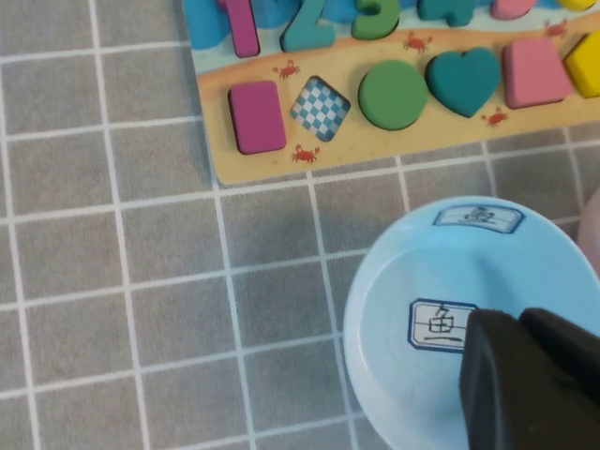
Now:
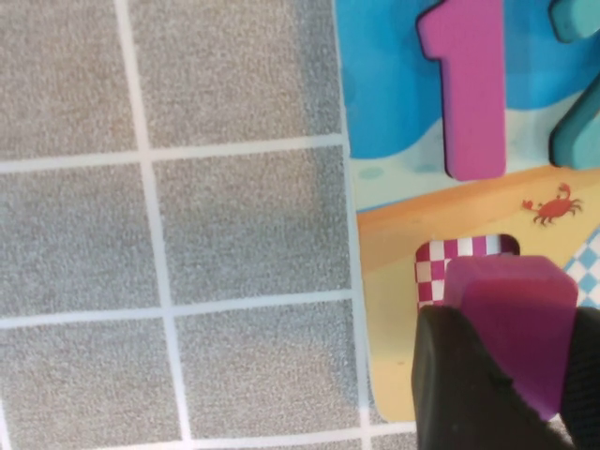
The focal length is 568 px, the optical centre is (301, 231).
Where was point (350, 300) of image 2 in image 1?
[202, 121]
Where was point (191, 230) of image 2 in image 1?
[119, 87]
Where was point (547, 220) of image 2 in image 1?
[286, 76]
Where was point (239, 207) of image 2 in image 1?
[143, 75]
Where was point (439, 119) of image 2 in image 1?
[230, 32]
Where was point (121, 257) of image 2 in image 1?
[82, 99]
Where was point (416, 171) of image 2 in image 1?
[225, 53]
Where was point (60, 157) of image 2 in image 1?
[53, 52]
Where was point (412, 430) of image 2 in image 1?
[242, 192]
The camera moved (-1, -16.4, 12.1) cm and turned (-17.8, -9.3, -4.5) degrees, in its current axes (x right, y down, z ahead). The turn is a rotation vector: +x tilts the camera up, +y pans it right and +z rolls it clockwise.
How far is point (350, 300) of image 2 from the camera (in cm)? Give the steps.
Match in image 1: (202, 121)
Lens distortion: small
With the camera's turn undone = (202, 121) rotated by (17.8, 9.3, 4.5) degrees = (307, -82)
Shift in y = -82 - 300 = -382 px
Pixels from centre = -82 - 231 = -313 px
Depth = (focal length * move down - pixels from centre * move ahead) / shift = (568 * (-16.4) - (-313) * 12.1) / (-382) = (-9315.2 - (-3787.3)) / (-382) = -5527.9 / (-382) = 14.5 cm
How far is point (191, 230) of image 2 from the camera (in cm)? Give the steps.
Match in image 1: (119, 87)
Lens distortion: small
With the camera's turn undone = (119, 87) rotated by (17.8, 9.3, 4.5) degrees = (219, -126)
Shift in y = -126 - 230 = -356 px
Pixels from centre = -126 - 231 = -357 px
Depth = (focal length * move down - pixels from centre * move ahead) / shift = (568 * (-16.4) - (-357) * 12.1) / (-356) = (-9315.2 - (-4319.7)) / (-356) = -4995.5 / (-356) = 14.0 cm
